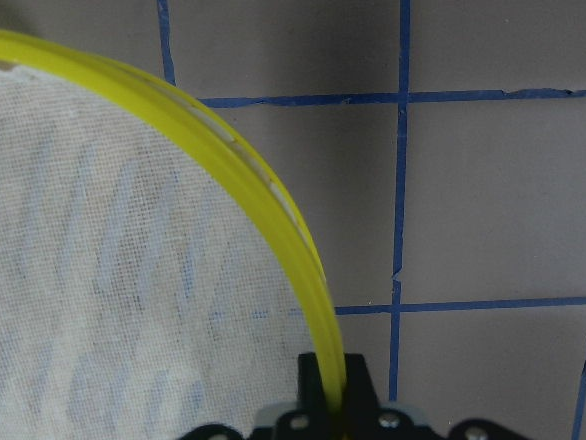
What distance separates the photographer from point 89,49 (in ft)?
1.503

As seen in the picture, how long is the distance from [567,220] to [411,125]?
0.209 metres

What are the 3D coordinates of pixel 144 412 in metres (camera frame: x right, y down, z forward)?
(-0.056, 0.072, 0.175)

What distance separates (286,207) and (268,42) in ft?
1.215

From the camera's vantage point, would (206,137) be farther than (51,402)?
No

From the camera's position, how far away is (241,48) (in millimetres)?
460

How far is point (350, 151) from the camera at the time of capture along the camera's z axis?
19.30 inches

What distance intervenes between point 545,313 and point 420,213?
19.9cm

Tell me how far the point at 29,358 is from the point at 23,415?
0.078ft

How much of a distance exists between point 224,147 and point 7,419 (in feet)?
0.471

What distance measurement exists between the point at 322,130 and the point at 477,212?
0.636 feet

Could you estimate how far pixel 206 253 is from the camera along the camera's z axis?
159mm

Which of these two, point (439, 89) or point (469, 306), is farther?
point (469, 306)

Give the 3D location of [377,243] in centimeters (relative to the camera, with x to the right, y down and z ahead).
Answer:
(9.4, 2.6, 51.8)

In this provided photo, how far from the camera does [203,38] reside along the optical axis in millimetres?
458

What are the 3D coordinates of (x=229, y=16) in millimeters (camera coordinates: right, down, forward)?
(-62, -199, 452)

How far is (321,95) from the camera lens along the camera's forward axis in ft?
1.555

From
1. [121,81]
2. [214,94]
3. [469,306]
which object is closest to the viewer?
[121,81]

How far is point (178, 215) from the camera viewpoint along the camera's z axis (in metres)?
0.155

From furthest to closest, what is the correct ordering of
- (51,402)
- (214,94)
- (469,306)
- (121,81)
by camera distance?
1. (469,306)
2. (214,94)
3. (51,402)
4. (121,81)

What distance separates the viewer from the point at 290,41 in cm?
46.0

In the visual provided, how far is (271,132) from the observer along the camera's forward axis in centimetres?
48.3

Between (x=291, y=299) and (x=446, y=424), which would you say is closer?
(x=291, y=299)
